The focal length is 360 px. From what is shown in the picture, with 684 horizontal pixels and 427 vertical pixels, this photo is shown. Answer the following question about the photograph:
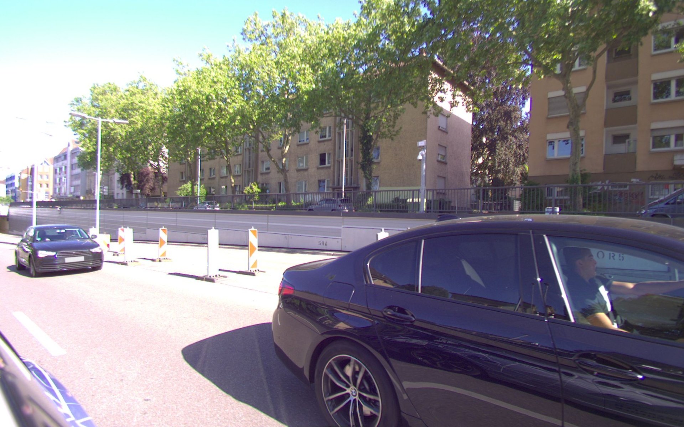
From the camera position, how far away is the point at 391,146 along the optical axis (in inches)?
1260

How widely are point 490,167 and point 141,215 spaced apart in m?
36.8

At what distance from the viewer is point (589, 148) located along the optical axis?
22.3 meters

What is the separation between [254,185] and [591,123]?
1378 inches

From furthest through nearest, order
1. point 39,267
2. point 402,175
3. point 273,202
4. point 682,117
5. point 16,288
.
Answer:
point 273,202, point 402,175, point 682,117, point 39,267, point 16,288

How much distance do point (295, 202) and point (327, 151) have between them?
7.08 meters

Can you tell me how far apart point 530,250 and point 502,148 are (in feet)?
140

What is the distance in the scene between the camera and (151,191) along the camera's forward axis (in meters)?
64.6

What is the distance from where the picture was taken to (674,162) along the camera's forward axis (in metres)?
19.7

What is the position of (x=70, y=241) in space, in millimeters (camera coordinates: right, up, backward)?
(-8403, -900, -11203)

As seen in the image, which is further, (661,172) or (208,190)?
(208,190)

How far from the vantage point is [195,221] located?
27221 millimetres

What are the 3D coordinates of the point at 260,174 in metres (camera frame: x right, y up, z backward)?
(-9.56, 4.55, -44.65)

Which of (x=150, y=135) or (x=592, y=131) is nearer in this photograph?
(x=592, y=131)

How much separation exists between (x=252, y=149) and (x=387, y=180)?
21048 millimetres

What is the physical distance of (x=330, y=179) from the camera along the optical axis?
3680 centimetres

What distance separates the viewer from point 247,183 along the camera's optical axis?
46.4 meters

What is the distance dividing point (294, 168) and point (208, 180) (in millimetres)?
19066

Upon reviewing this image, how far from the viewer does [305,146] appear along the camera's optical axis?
39.4 meters

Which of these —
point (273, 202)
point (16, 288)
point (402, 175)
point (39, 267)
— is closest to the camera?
point (16, 288)

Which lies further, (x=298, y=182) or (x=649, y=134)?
(x=298, y=182)

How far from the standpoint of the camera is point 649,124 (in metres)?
20.5

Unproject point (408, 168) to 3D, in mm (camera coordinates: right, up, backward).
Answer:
(6230, 3654, -30730)
